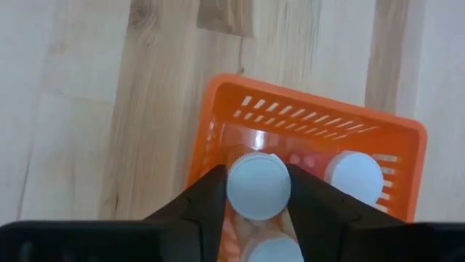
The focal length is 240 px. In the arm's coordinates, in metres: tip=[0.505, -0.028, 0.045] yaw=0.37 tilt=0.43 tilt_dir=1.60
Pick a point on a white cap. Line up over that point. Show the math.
White cap: pixel (259, 178)
Where the gripper would land: (256, 173)
Error right in the picture ≈ -0.001 m
Error up in the picture ≈ -0.001 m
Picture right, in the arm's axes = (cos(yaw), sin(yaw)) = (cos(0.37), sin(0.37)) = (0.932, 0.362)
Picture up, in the arm's axes = (-sin(yaw), cos(yaw)) = (-0.362, 0.932)
Move = error right × picture right + error up × picture up = -0.001 × (0.932, 0.362) + (-0.001) × (-0.362, 0.932) = (-0.001, -0.001) m
New position = tip + move = (0.505, -0.028) + (-0.001, -0.001) = (0.504, -0.029) m
Distance to move = √((-0.001)² + (-0.001)²) = 0.001 m
Lined up already (within 0.02 m)? 0.001 < 0.02, so yes
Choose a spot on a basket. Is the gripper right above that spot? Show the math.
Basket: pixel (262, 116)
Where the gripper would land: (256, 173)
Error right in the picture ≈ 0.012 m
Error up in the picture ≈ 0.030 m
Picture right, in the arm's axes = (cos(yaw), sin(yaw)) = (cos(0.37), sin(0.37)) = (0.932, 0.362)
Picture up, in the arm's axes = (-sin(yaw), cos(yaw)) = (-0.362, 0.932)
Move = error right × picture right + error up × picture up = 0.012 × (0.932, 0.362) + 0.030 × (-0.362, 0.932) = (0.000, 0.032) m
New position = tip + move = (0.505, -0.028) + (0.000, 0.032) = (0.505, 0.004) m
Distance to move = √(0.000² + 0.032²) = 0.032 m
Lined up (within 0.02 m)? 0.032 ≥ 0.02, so no
